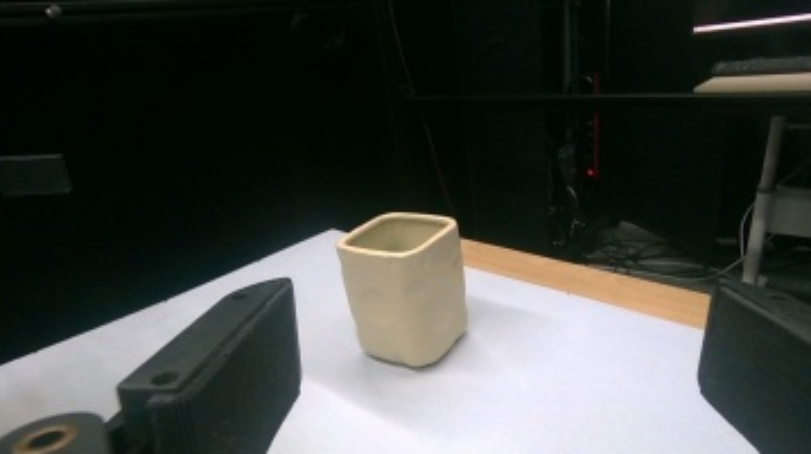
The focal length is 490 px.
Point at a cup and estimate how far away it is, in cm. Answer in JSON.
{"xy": [416, 324], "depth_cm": 38.5}
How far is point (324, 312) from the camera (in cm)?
51.7
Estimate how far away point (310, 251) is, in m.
0.680
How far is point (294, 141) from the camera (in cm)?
124.6
